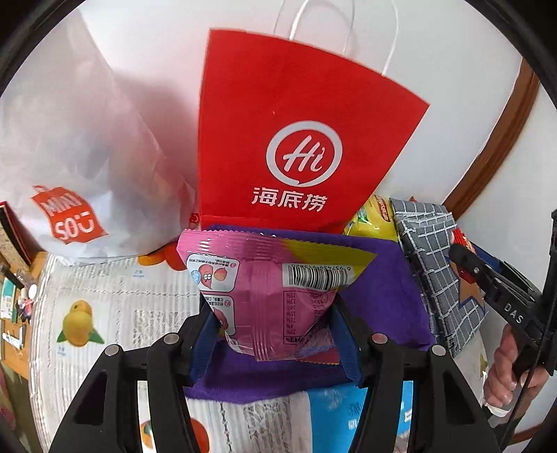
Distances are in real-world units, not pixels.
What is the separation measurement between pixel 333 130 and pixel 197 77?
18.5 centimetres

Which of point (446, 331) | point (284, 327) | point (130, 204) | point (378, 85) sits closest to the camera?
point (284, 327)

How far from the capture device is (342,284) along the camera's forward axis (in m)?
0.106

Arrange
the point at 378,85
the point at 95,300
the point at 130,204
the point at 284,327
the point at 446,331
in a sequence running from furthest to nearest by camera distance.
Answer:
1. the point at 446,331
2. the point at 95,300
3. the point at 130,204
4. the point at 378,85
5. the point at 284,327

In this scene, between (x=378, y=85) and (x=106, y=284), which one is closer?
(x=378, y=85)

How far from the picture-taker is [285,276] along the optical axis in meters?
0.100

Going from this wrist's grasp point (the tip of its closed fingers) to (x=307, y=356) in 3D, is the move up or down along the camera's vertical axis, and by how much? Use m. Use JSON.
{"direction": "down", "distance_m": 0.033}

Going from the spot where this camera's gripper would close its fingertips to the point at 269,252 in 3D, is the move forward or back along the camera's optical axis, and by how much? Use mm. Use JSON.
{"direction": "back", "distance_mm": 27}

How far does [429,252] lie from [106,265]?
588 mm

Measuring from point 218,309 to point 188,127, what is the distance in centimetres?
26.9

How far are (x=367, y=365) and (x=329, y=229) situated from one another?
0.880 feet

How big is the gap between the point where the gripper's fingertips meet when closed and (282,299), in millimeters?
34

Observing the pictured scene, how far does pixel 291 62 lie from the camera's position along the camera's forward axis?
12.9 cm

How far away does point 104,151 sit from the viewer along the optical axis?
0.123 m

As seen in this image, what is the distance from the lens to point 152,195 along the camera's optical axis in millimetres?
204

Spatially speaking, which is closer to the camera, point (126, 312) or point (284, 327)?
point (284, 327)

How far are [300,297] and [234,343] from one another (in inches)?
1.70

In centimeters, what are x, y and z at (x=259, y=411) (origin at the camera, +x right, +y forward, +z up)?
(-1.7, 18.2, -18.7)

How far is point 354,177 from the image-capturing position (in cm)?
24.3

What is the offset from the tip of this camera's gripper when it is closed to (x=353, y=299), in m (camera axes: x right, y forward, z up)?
(0.117, 0.165, -0.050)

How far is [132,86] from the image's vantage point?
177 millimetres

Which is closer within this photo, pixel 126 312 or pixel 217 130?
pixel 217 130

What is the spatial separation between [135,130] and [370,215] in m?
0.381

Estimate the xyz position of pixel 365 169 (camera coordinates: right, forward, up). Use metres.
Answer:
(0.110, 0.232, 0.088)

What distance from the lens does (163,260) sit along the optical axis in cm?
26.6

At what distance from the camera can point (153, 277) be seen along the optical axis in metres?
0.247

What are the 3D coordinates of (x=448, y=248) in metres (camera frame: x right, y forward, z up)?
(0.416, 0.388, -0.016)
